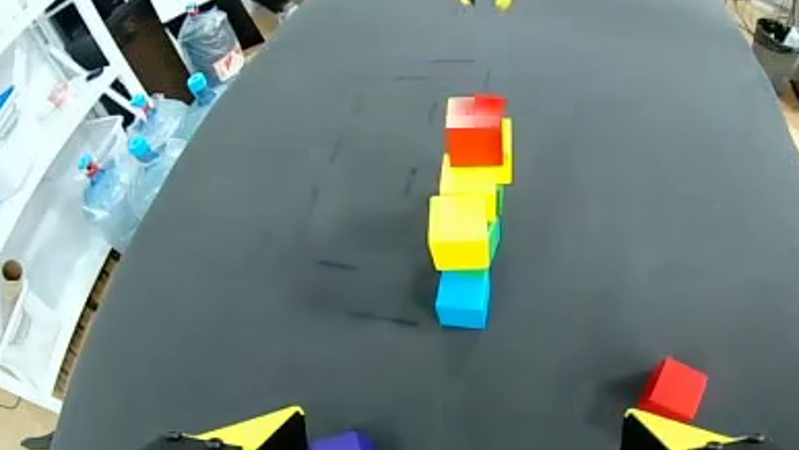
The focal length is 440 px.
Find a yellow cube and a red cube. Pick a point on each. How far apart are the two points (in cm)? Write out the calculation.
Yellow cube: pixel (457, 217), depth: about 22.6 cm
Red cube: pixel (674, 393), depth: about 22.3 cm
Gap in the image plane: about 16.1 cm
Depth gap = 22.6 - 22.3 = 0.3 cm
Total distance = sqrt(gap in the image plane^2 + depth gap^2) = sqrt(16.1^2 + 0.3^2) = 16.1 cm
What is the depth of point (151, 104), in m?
1.179
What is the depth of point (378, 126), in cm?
40.3
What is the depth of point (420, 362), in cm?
28.0
